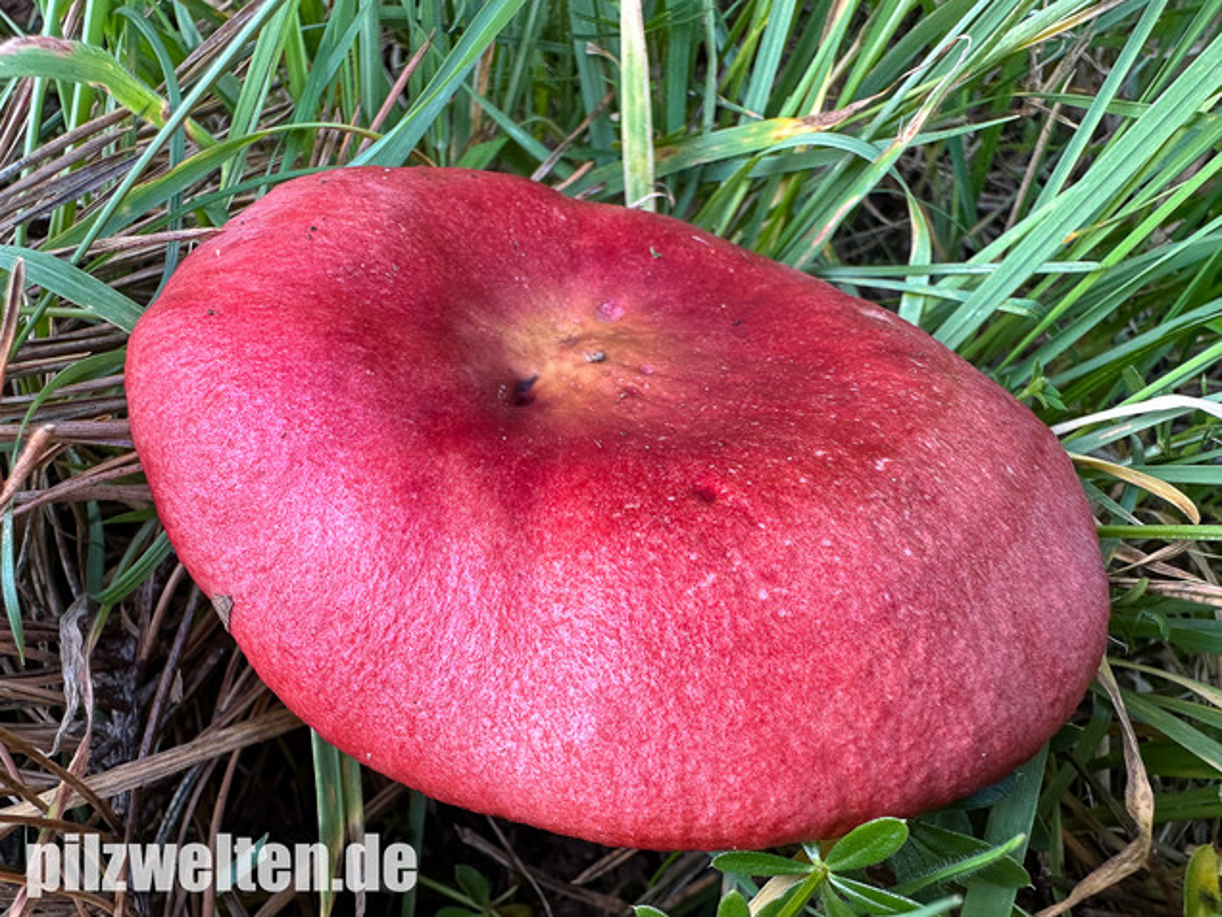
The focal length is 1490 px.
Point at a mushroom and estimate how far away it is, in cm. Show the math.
Location: (611, 514)
Edges: (135, 352), (1088, 675)
Span in pixels = √((1088 - 135)² + (675 - 352)²) = 1006 px
Actual span ≈ 11.3 cm
Depth = focal length · actual span / span in pixels = 1490 · 11.3 / 1006 = 16.7 cm
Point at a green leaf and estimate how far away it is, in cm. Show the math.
Location: (759, 864)
Edges: (713, 862), (817, 867)
Span in pixels = √((817 - 713)² + (867 - 862)²) = 104 px
Actual span ≈ 1.2 cm
Depth = focal length · actual span / span in pixels = 1490 · 1.2 / 104 = 17.2 cm
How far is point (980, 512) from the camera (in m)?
0.172
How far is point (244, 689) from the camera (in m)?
0.216
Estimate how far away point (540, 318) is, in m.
0.202
